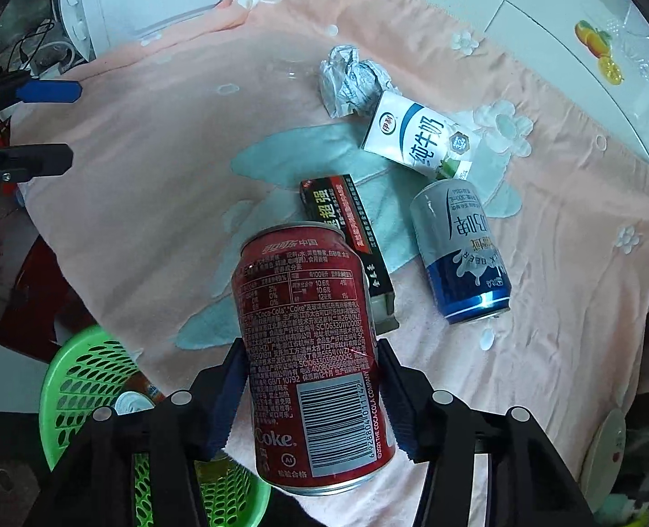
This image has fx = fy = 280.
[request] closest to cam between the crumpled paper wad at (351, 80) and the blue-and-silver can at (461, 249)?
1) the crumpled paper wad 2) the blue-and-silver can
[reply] 2) the blue-and-silver can
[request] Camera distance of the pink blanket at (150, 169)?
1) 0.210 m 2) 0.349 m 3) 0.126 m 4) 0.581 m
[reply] 1) 0.210 m
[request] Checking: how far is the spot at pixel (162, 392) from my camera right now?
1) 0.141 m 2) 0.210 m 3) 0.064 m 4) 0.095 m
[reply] 1) 0.141 m
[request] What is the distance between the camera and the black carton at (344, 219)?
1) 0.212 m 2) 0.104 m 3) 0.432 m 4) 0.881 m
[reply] 1) 0.212 m
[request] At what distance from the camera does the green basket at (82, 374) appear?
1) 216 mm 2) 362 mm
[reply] 1) 216 mm
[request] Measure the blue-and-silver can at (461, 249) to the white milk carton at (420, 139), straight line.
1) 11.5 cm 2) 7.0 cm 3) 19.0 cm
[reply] 1) 11.5 cm
